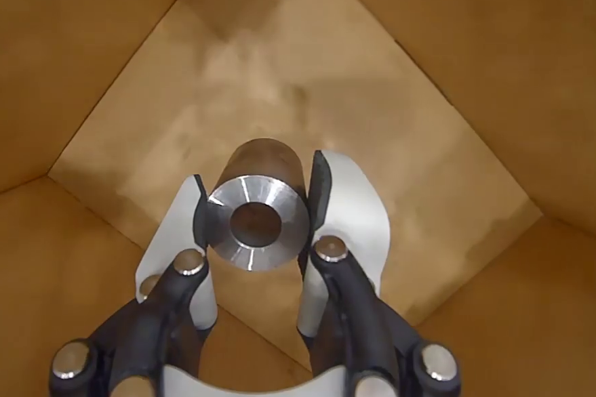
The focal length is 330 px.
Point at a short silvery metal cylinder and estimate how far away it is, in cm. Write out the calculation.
Position in the image: (255, 222)
Endpoints: (208, 204), (305, 204)
Apparent span = 305 − 208 = 97 px
Real span ≈ 3.3 cm
Distance = focal length × real span ÷ apparent span = 330 × 3.3 ÷ 97 = 11.2 cm
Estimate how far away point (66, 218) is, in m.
0.202
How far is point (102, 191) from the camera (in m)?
0.224
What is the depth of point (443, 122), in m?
0.219
